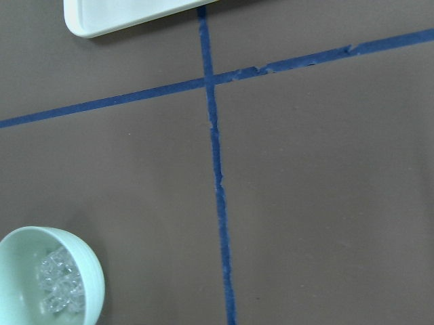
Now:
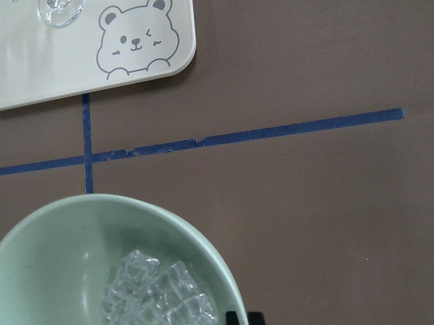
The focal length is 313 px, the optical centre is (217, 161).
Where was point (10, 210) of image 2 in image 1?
[120, 143]
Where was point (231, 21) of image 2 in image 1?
out of view
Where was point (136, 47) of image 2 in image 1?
out of view
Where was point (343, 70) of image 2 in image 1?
out of view
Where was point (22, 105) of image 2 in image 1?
[126, 27]
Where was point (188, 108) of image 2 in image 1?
[335, 11]
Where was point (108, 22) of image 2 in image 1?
out of view
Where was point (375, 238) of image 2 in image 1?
out of view
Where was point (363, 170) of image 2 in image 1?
out of view
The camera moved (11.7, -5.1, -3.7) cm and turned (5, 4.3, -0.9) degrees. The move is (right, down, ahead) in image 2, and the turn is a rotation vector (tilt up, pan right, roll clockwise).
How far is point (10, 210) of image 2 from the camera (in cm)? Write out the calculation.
Match in image 1: (120, 143)
Lens distortion: small
With the camera's turn undone = (120, 143) rotated by (-5, -4.3, 0.9) degrees = (94, 168)
Disparity in x = 94 - 10 = 84 px
Pixels from centre = 94 - 217 = -123 px
Depth = (focal length · move right - pixels from centre · move ahead) / disparity = (313 · 11.7 - (-123) · (-3.7)) / 84 = (3662.1 - 455.1) / 84 = 3207 / 84 = 38.2 cm
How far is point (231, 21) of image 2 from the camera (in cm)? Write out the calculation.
Match in image 1: out of view, so can't triangulate
Estimated depth ≈ 33.2 cm
